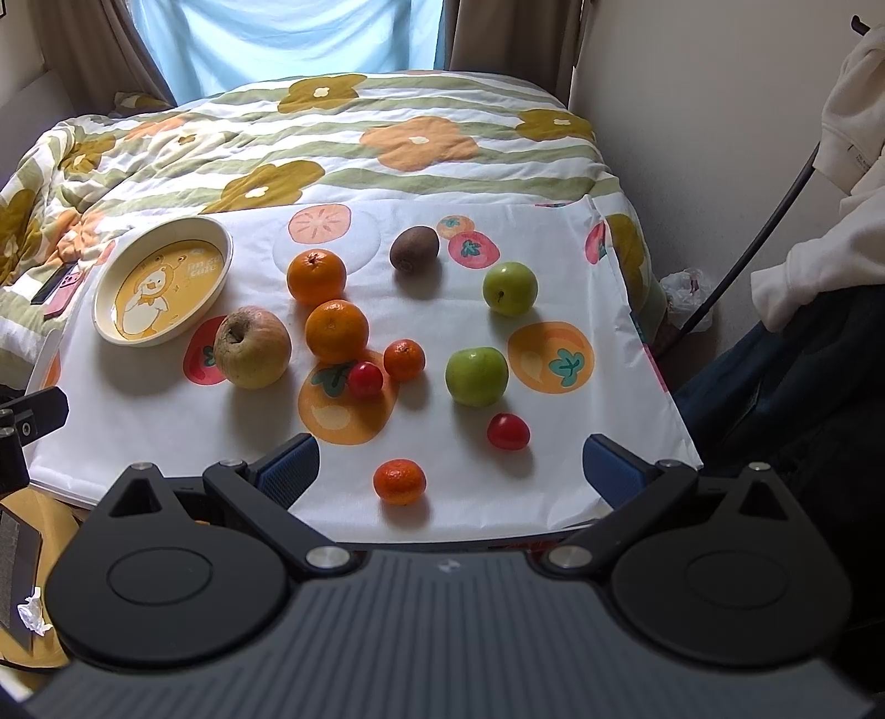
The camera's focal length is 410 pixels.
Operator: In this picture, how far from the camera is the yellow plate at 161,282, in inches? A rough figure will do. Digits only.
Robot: 16
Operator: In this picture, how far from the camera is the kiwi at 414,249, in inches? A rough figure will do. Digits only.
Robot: 17
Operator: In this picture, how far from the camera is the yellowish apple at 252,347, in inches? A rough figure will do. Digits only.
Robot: 12
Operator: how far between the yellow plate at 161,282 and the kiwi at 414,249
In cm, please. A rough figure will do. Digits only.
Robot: 32
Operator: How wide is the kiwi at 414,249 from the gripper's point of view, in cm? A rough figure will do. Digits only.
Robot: 5
